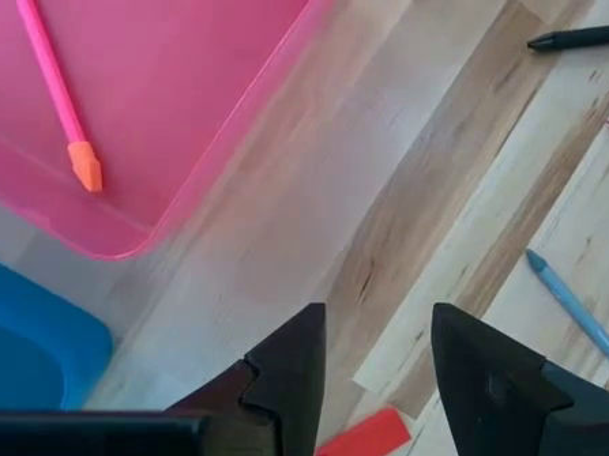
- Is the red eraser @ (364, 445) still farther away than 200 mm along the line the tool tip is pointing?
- No
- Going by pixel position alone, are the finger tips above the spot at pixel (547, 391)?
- Yes
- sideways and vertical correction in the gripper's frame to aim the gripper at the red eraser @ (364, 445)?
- Left: 1 mm, down: 129 mm
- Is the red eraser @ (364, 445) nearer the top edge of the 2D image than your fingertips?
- No
